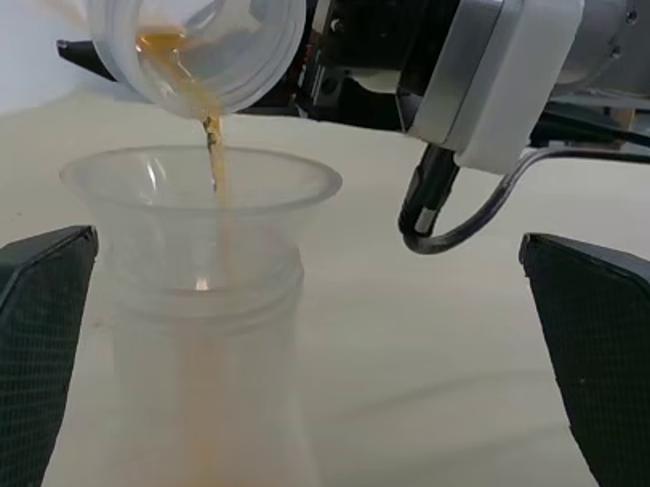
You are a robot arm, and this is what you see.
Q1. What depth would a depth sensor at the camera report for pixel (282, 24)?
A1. roughly 6.5 inches

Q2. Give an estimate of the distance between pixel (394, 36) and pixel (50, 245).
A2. roughly 4.7 inches

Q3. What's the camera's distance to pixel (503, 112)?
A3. roughly 6.3 inches

